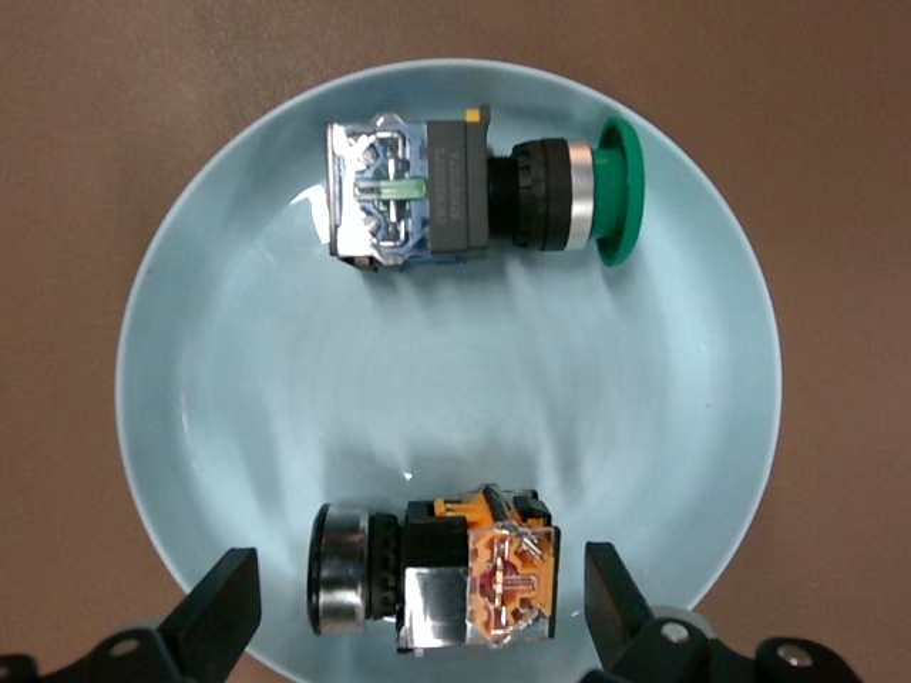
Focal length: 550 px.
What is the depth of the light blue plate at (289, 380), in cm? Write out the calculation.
Real size ≈ 18.3 cm
Edge pixels: (117, 371), (779, 371)
Size in the image = 779 - 117 = 662 px
Distance from the camera = focal length · real size / size in the image = 550 · 18.3 / 662 = 15.2 cm
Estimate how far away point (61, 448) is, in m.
0.167
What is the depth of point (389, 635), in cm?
17.2
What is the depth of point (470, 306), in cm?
16.8
